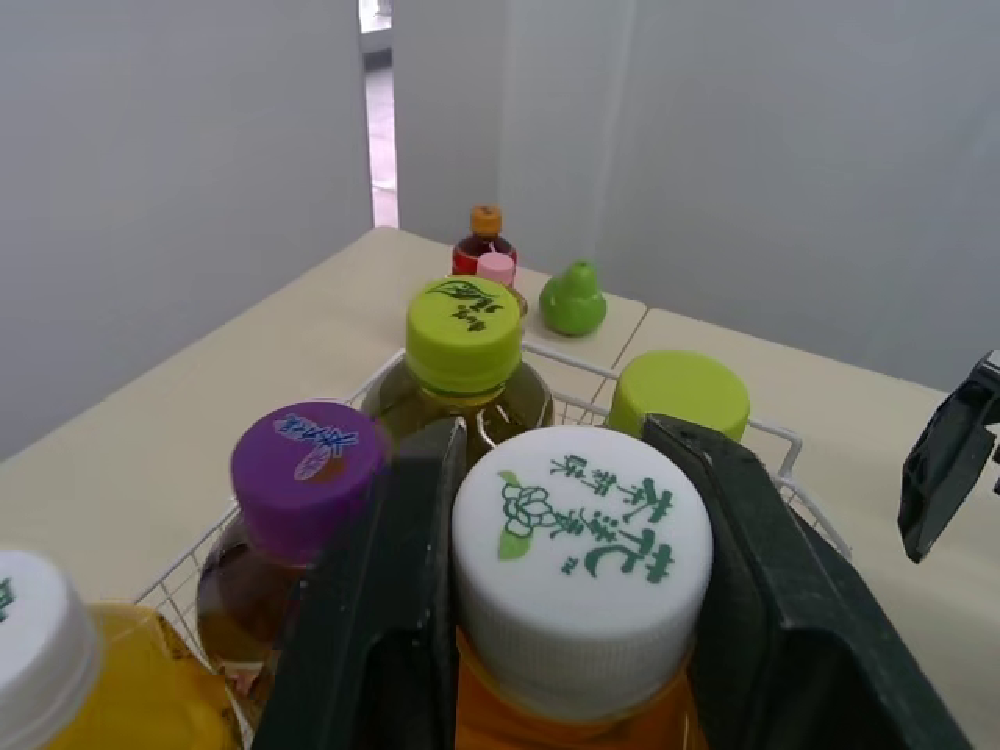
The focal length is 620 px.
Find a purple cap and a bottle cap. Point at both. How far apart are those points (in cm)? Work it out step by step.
Purple cap: at (303, 467), depth ≈ 12.5 cm
Bottle cap: at (463, 321), depth ≈ 16.6 cm
Offset in the image plane ≈ 4.5 cm
Depth offset = 16.6 − 12.5 = 4.1 cm
Distance = √(offset in the image plane² + depth offset²) = √(4.5² + 4.1²) = 6.1 cm
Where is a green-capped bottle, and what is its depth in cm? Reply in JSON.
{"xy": [463, 367], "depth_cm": 16.4}
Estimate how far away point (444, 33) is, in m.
0.843
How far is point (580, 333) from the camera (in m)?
0.652
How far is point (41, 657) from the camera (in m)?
0.092
